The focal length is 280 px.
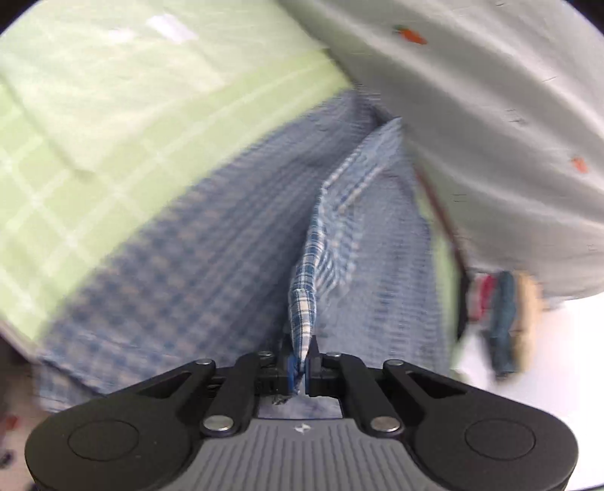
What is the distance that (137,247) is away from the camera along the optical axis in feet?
0.548

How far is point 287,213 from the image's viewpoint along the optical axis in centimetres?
25.7

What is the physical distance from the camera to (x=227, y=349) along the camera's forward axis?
0.657 ft

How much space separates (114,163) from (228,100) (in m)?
0.153

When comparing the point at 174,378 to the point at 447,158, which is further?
the point at 447,158

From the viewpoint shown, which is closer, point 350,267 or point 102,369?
point 102,369

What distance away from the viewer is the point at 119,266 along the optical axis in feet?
0.514

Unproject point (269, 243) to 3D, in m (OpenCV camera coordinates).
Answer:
(-0.026, -0.029, 0.238)

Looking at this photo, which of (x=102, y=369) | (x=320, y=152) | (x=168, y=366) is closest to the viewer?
(x=102, y=369)

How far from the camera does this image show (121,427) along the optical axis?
0.168 ft

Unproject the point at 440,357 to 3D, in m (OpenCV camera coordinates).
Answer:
(0.283, 0.162, 0.504)

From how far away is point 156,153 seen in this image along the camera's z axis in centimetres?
18.9

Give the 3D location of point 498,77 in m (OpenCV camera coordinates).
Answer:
(0.402, -0.404, 0.352)

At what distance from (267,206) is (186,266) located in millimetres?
94

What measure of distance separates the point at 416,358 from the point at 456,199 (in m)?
0.440

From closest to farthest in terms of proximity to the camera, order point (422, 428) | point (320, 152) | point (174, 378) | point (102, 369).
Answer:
point (422, 428) → point (174, 378) → point (102, 369) → point (320, 152)

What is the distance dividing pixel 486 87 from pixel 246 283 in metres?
0.603

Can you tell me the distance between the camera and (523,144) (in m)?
0.425

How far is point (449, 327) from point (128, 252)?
672mm

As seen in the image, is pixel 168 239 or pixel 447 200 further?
pixel 447 200

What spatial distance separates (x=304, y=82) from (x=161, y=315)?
0.408 metres

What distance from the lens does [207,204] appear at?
204 millimetres

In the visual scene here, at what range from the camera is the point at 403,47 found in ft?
1.304
